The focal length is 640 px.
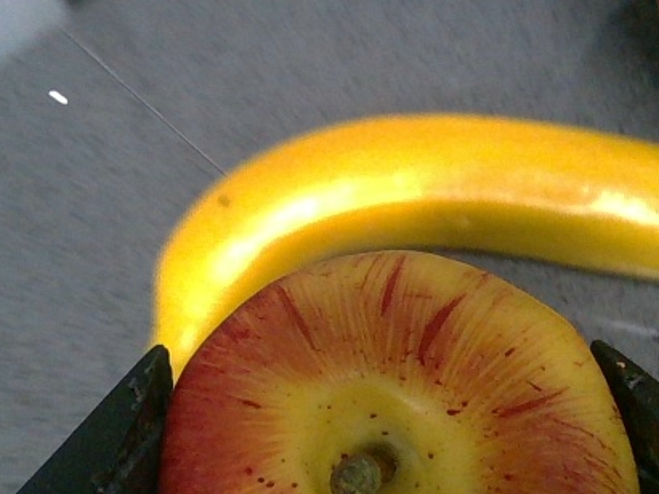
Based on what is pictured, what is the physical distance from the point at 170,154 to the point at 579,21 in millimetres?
186

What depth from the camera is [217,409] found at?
79 millimetres

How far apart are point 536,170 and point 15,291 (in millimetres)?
200

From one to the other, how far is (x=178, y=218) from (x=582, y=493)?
209 millimetres

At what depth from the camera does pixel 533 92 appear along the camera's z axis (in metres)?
0.26

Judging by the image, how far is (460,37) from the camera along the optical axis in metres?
0.28

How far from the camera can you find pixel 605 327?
20.0 cm

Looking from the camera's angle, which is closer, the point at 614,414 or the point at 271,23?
the point at 614,414

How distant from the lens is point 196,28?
323mm

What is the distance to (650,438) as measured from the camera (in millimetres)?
78

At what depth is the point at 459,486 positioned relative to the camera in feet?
0.24

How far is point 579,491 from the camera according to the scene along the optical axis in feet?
0.23

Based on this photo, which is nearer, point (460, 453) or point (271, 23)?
point (460, 453)

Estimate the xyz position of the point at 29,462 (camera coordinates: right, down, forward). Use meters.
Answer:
(-0.099, 0.071, 0.210)

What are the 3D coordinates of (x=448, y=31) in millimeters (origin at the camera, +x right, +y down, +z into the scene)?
(53, -97, 285)

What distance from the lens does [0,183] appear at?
287mm

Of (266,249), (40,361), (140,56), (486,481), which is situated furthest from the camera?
(140,56)

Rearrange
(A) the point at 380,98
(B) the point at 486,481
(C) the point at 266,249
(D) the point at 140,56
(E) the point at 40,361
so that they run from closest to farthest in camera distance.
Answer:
(B) the point at 486,481, (C) the point at 266,249, (E) the point at 40,361, (A) the point at 380,98, (D) the point at 140,56

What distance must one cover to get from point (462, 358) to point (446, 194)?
12.4 cm

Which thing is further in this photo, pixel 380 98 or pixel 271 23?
pixel 271 23

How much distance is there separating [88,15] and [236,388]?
329 millimetres

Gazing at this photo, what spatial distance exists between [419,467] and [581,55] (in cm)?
23.6

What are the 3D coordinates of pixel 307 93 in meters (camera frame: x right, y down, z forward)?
(-0.010, -0.068, 0.280)
